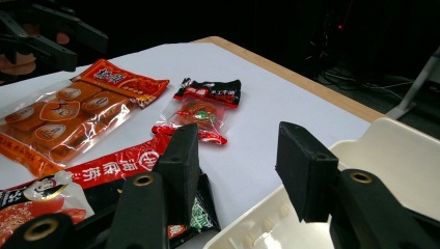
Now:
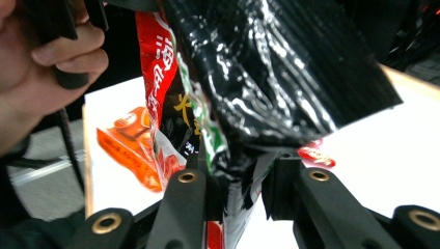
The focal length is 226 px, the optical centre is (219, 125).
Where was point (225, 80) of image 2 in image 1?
moved
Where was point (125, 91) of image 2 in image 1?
[28, 88]
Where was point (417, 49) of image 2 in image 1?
[327, 57]
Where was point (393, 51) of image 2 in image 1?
[309, 58]
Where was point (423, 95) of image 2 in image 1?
[304, 87]
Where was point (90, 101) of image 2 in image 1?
out of view
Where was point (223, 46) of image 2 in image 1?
moved
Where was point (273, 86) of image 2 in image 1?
moved
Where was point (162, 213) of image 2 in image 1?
on the gripper
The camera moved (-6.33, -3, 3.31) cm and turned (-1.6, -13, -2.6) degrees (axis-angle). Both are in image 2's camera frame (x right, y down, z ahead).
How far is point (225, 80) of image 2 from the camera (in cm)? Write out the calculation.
Same point in image 1: it moved, so can't triangulate
Depth by eye: about 5.2 cm
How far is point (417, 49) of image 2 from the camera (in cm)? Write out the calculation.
Same point in image 1: (327, 57)
Lens distortion: small
Corrected for the turn = (327, 57) rotated by (1.6, 13, 2.6) degrees = (404, 46)
Parallax in x = 404 - 417 = -13 px
Pixels from centre = 404 - 219 = 185 px
Depth = (focal length * move right - pixels from centre * move ahead) / parallax = (226 * (-6.33) - 185 * 3.31) / (-13) = (-1430.58 - 612.35) / (-13) = -2042.93 / (-13) = 157.1 cm
